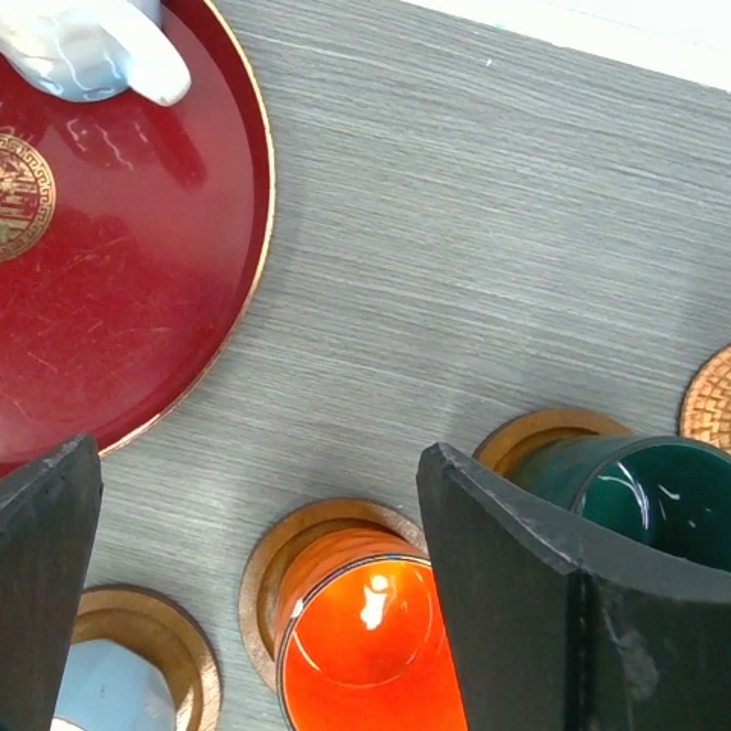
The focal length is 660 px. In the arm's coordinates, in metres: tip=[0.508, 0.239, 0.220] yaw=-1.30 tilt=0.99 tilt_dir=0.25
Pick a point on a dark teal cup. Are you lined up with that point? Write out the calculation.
Dark teal cup: at (661, 488)
Spot straight below the gripper: (254, 450)
Gap right in the image ~ 0.193 m
Gap up in the image ~ -0.018 m
Image right, in the arm's axes = (cos(yaw), sin(yaw)) = (cos(-1.30), sin(-1.30)) = (0.267, -0.964)
Image up, in the arm's axes = (-sin(yaw), cos(yaw)) = (0.964, 0.267)
Move = gap right * image right + gap up * image up = 0.193 * (0.267, -0.964) + (-0.018) * (0.964, 0.267) = (0.034, -0.191) m
New position = tip + move = (0.508, 0.239) + (0.034, -0.191) = (0.542, 0.048) m
Length of the move = sqrt(0.034**2 + (-0.191)**2) = 0.194 m
Lined up (within 0.02 m)? 0.194 >= 0.02, so no
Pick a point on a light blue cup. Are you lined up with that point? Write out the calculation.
Light blue cup: at (114, 693)
Spot straight below the gripper: (254, 450)
Gap right in the image ~ -0.055 m
Gap up in the image ~ -0.095 m
Image right, in the arm's axes = (cos(yaw), sin(yaw)) = (cos(-1.30), sin(-1.30)) = (0.267, -0.964)
Image up, in the arm's axes = (-sin(yaw), cos(yaw)) = (0.964, 0.267)
Move = gap right * image right + gap up * image up = -0.055 * (0.267, -0.964) + (-0.095) * (0.964, 0.267) = (-0.106, 0.028) m
New position = tip + move = (0.508, 0.239) + (-0.106, 0.028) = (0.402, 0.267) m
Length of the move = sqrt((-0.106)**2 + 0.028**2) = 0.110 m
Lined up (within 0.02 m)? 0.110 >= 0.02, so no
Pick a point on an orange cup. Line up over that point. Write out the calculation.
Orange cup: at (366, 661)
Spot straight below the gripper: (254, 450)
Gap right in the image ~ 0.054 m
Gap up in the image ~ -0.103 m
Image right, in the arm's axes = (cos(yaw), sin(yaw)) = (cos(-1.30), sin(-1.30)) = (0.267, -0.964)
Image up, in the arm's axes = (-sin(yaw), cos(yaw)) = (0.964, 0.267)
Move = gap right * image right + gap up * image up = 0.054 * (0.267, -0.964) + (-0.103) * (0.964, 0.267) = (-0.085, -0.080) m
New position = tip + move = (0.508, 0.239) + (-0.085, -0.080) = (0.423, 0.159) m
Length of the move = sqrt((-0.085)**2 + (-0.080)**2) = 0.117 m
Already lined up (within 0.02 m)? 0.117 >= 0.02, so no
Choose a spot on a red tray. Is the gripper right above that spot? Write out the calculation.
Red tray: at (6, 319)
Spot straight below the gripper: (254, 450)
Gap right in the image ~ -0.131 m
Gap up in the image ~ 0.070 m
Image right, in the arm's axes = (cos(yaw), sin(yaw)) = (cos(-1.30), sin(-1.30)) = (0.267, -0.964)
Image up, in the arm's axes = (-sin(yaw), cos(yaw)) = (0.964, 0.267)
Move = gap right * image right + gap up * image up = -0.131 * (0.267, -0.964) + 0.070 * (0.964, 0.267) = (0.033, 0.145) m
New position = tip + move = (0.508, 0.239) + (0.033, 0.145) = (0.541, 0.384) m
Length of the move = sqrt(0.033**2 + 0.145**2) = 0.149 m
Lined up (within 0.02 m)? 0.149 >= 0.02, so no
